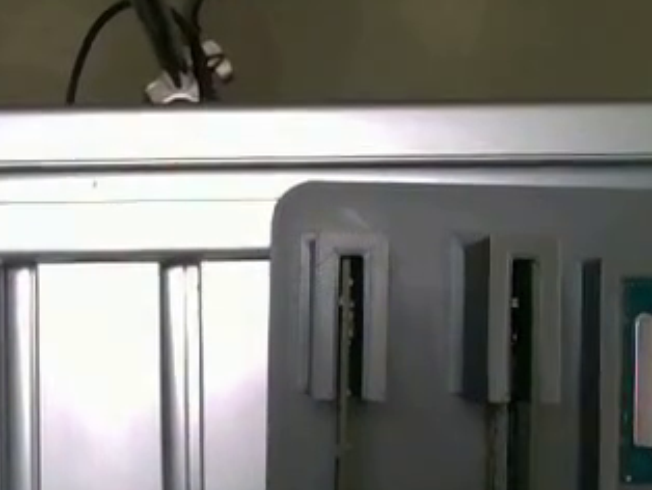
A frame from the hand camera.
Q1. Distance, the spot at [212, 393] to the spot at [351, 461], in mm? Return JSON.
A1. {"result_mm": 37}

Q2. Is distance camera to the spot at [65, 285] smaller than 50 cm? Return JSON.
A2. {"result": true}

